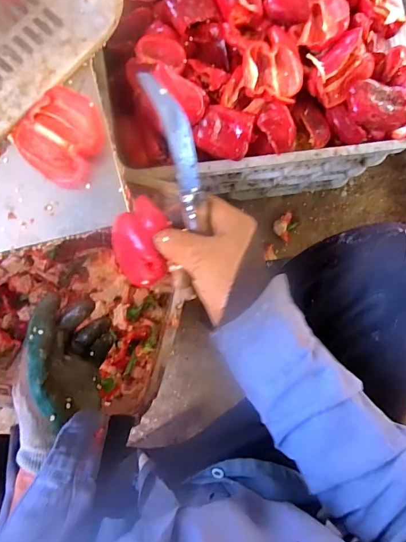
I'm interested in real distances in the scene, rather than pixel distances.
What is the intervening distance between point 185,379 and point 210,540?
55.4 centimetres

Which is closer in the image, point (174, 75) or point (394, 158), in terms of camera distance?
point (174, 75)

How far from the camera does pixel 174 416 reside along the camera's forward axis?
83.1cm

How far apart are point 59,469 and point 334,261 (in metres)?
0.356

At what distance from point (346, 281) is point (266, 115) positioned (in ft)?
0.908

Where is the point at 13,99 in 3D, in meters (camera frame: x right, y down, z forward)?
(-0.212, -0.193, 0.443)

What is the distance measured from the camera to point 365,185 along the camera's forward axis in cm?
90.3

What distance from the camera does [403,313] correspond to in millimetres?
381

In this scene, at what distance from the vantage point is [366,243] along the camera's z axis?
1.355 feet

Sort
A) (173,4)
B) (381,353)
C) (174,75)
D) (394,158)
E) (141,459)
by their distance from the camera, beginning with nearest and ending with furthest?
(381,353)
(141,459)
(174,75)
(173,4)
(394,158)

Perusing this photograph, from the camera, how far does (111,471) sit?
44.6 centimetres

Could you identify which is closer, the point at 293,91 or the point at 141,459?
the point at 141,459

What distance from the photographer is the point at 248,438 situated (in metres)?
0.438

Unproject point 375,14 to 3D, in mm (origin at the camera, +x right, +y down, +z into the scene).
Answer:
(278, -414, 596)

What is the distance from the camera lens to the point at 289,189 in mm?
854

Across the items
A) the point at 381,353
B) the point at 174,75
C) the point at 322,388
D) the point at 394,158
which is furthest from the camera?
the point at 394,158

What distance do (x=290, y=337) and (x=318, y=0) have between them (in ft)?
1.813

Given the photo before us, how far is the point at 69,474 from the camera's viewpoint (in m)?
0.397

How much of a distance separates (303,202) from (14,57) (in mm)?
624

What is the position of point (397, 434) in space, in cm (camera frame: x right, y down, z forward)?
(16.9, 14.1, 33.9)

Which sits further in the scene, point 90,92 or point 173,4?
point 173,4

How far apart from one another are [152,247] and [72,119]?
0.199 meters

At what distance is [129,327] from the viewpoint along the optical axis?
0.611 m
